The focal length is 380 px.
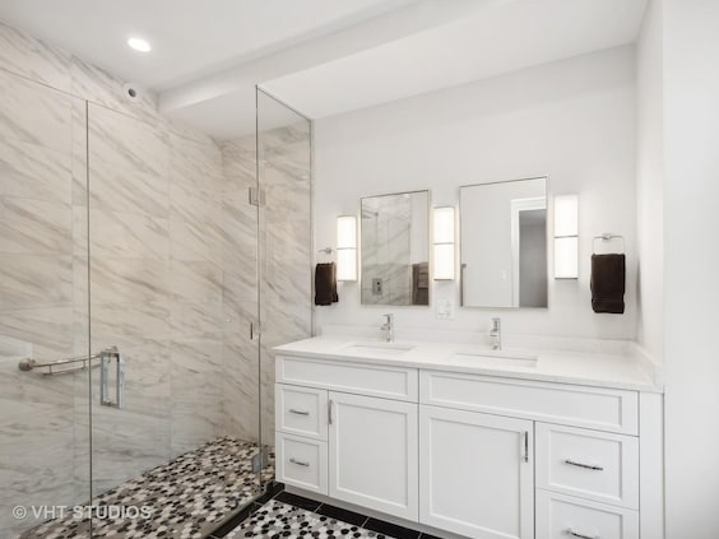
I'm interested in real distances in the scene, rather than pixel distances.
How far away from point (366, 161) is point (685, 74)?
1717mm

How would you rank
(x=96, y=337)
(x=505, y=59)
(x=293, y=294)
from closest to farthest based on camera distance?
(x=96, y=337)
(x=505, y=59)
(x=293, y=294)

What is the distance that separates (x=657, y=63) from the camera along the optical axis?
57.4 inches

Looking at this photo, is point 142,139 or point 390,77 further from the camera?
point 390,77

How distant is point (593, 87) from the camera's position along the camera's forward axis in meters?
1.96

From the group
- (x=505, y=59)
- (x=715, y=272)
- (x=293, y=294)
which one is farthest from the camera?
(x=293, y=294)

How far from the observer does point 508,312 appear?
2188 millimetres

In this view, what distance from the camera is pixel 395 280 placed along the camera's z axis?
2.52m

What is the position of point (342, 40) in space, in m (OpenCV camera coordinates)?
(-0.09, -1.20, 2.00)

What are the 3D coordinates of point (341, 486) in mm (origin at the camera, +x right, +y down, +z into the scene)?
(-96, 1177, 2086)

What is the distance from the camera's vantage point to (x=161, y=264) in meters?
1.82

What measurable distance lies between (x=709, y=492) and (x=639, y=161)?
56.2 inches

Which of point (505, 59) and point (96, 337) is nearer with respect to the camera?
point (96, 337)

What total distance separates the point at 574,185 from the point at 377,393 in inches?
60.4

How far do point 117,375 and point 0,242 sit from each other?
0.65 metres

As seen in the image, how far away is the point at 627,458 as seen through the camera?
144 cm

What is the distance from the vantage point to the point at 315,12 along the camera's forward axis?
6.11 feet

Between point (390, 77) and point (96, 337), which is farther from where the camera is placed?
point (390, 77)

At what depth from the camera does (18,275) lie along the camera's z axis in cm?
144

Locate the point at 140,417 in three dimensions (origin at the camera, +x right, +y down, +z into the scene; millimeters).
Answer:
(-981, 666, 1773)

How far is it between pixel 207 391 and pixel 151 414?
32cm

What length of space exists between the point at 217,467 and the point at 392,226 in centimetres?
175

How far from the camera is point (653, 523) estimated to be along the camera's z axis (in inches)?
55.6
